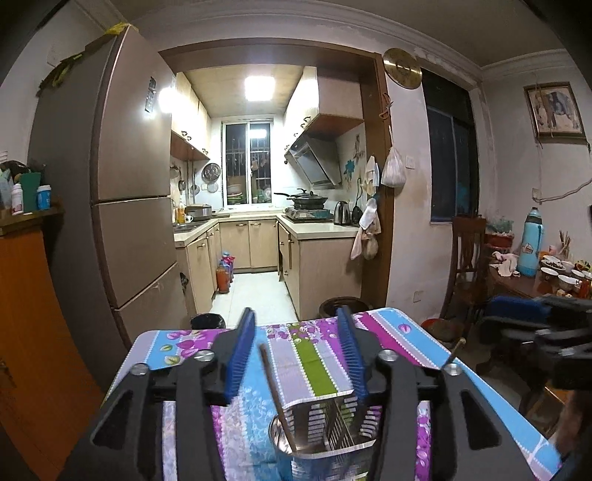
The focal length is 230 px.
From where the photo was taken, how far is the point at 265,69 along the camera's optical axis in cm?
167.3

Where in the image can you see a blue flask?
(531, 241)

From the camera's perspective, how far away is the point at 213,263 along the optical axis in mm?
2400

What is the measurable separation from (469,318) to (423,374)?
1789mm

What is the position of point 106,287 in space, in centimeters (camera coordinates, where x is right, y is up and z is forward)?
(-61.6, -11.6, 54.9)

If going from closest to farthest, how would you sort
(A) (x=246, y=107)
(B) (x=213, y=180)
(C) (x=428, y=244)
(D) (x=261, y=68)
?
1. (C) (x=428, y=244)
2. (D) (x=261, y=68)
3. (A) (x=246, y=107)
4. (B) (x=213, y=180)

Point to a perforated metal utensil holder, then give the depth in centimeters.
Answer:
(326,426), 22.8 centimeters

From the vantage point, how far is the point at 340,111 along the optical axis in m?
1.429

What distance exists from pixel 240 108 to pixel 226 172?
3.327ft

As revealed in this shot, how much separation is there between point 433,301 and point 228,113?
3.472 metres

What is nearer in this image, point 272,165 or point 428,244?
point 428,244

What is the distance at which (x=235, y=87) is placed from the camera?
78.91 inches

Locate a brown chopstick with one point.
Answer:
[274,389]

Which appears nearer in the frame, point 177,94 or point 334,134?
point 177,94

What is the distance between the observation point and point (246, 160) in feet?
10.747

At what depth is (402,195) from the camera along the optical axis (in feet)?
4.439

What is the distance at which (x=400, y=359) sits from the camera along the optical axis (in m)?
0.071

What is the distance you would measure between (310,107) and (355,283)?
4.877 feet

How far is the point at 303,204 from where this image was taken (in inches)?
86.44

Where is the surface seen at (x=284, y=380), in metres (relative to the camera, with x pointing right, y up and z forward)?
(-0.022, -0.254, 0.402)

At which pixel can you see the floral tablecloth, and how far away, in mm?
(400, 333), 532 mm
